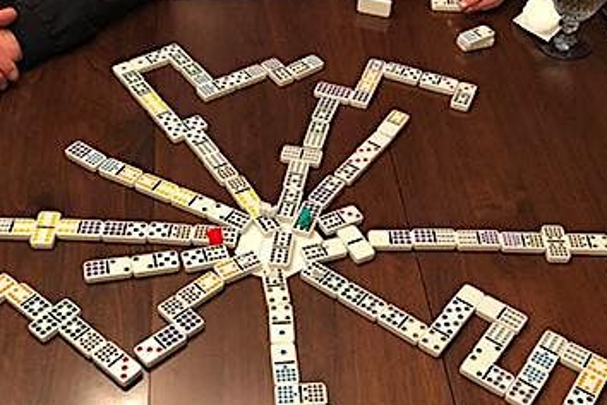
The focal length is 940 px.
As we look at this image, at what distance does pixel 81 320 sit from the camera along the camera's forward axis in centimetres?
114

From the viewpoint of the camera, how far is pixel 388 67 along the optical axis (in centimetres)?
156

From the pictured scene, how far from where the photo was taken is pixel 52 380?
3.54 feet

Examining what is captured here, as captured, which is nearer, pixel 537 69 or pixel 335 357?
pixel 335 357

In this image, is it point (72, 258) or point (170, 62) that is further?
point (170, 62)

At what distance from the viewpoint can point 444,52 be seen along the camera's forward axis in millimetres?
1613

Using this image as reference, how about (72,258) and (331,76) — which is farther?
(331,76)

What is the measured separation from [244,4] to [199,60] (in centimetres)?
20

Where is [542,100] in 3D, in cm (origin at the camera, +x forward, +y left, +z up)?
(152, -39, 17)

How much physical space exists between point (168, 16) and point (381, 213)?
2.01ft

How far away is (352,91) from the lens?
1.50 meters

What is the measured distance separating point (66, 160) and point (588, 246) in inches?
29.5

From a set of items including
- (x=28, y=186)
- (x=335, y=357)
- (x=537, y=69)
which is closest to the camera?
(x=335, y=357)

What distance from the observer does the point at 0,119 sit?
57.1 inches

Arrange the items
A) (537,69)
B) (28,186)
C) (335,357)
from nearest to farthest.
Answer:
(335,357)
(28,186)
(537,69)

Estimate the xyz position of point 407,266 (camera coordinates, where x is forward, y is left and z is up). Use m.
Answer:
(1.23, -0.14, -0.08)

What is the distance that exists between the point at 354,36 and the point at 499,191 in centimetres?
44

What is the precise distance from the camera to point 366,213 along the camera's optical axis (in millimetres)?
1303

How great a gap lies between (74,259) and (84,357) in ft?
0.54

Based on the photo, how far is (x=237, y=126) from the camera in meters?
1.44

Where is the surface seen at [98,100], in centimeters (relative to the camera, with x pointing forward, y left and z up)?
(148, 32, 16)

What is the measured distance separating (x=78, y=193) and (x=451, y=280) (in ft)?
1.75

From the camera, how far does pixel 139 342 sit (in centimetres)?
112
